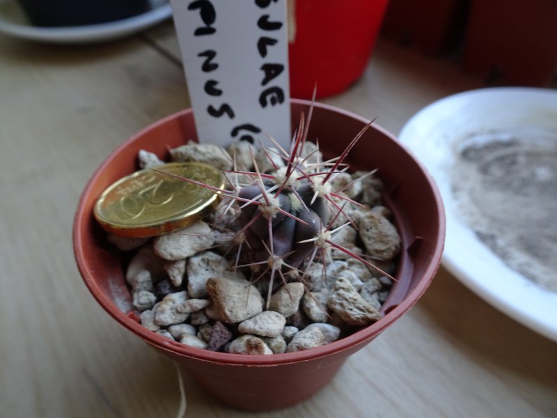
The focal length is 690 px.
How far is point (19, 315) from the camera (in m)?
0.14
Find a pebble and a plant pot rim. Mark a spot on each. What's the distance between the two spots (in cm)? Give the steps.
Pebble: pixel (202, 155), depth ≈ 12.7 cm
Plant pot rim: pixel (245, 358), depth ≈ 9.7 cm
Gap across the image ≈ 3.2 cm
Depth gap = 12.7 − 9.7 = 3.0 cm
Straight-line distance = √(gap across the image² + depth gap²) = √(3.2² + 3.0²) = 4.4 cm
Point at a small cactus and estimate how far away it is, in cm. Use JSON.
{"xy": [288, 210], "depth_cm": 10.4}
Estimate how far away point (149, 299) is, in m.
0.11
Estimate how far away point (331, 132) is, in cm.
13.5
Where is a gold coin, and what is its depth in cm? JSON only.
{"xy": [158, 200], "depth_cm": 11.9}
